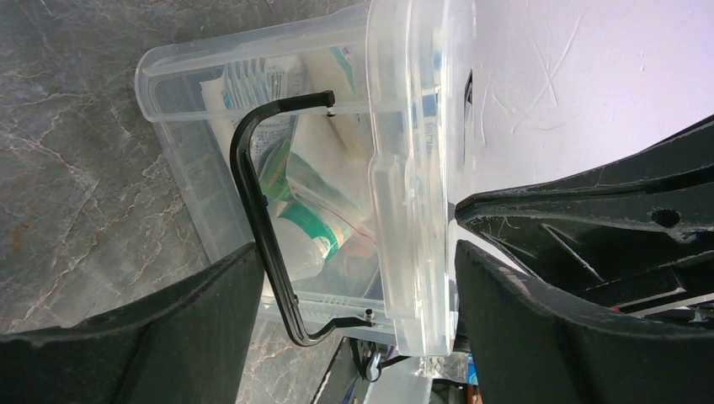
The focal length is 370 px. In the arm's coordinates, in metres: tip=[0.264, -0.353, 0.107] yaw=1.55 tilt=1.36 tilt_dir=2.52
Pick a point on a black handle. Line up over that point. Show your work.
Black handle: at (316, 100)
Where the gripper would land: (358, 248)
Error right in the picture ≈ -0.029 m
Error up in the picture ≈ 0.053 m
Picture right, in the arm's axes = (cos(yaw), sin(yaw)) = (cos(1.55), sin(1.55)) = (0.021, 1.000)
Picture up, in the arm's axes = (-sin(yaw), cos(yaw)) = (-1.000, 0.021)
Move = error right × picture right + error up × picture up = -0.029 × (0.021, 1.000) + 0.053 × (-1.000, 0.021) = (-0.054, -0.028) m
Target = tip + move = (0.264, -0.353) + (-0.054, -0.028) = (0.210, -0.381) m
Length of the move = √((-0.054)² + (-0.028)²) = 0.061 m
Lined up before the move (within 0.02 m)? 0.061 ≥ 0.02, so no
